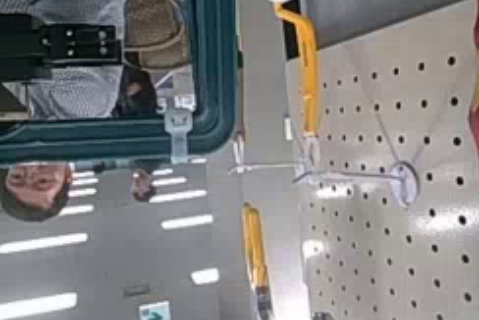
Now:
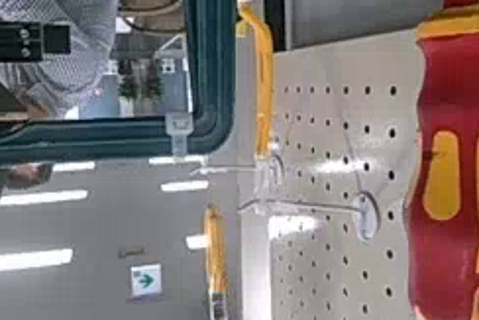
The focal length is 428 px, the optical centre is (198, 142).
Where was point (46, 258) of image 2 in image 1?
[49, 303]
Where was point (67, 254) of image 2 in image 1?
[71, 298]
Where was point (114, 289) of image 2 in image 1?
out of view
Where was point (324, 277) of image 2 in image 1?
[366, 255]
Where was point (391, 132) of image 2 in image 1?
[423, 103]
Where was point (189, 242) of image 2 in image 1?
[195, 278]
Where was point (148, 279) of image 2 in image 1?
[157, 317]
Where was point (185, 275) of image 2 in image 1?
[194, 312]
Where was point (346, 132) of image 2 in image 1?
[377, 113]
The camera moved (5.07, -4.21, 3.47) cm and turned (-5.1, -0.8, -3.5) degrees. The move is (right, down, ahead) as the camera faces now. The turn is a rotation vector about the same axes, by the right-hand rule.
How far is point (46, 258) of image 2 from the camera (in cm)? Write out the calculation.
In image 1: (49, 303)
Lens distortion: small
Without the rotation = (49, 303) rotated by (5.1, 0.8, 3.5) degrees = (52, 251)
Shift in y = 251 - 258 = -7 px, too small to triangulate
Depth by eye ≈ 303.8 cm
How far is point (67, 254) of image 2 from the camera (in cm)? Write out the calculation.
In image 1: (71, 298)
Lens distortion: small
Without the rotation = (71, 298) rotated by (5.1, 0.8, 3.5) degrees = (73, 248)
Shift in x = 73 - 67 = 6 px, too small to triangulate
Depth by eye ≈ 307.2 cm
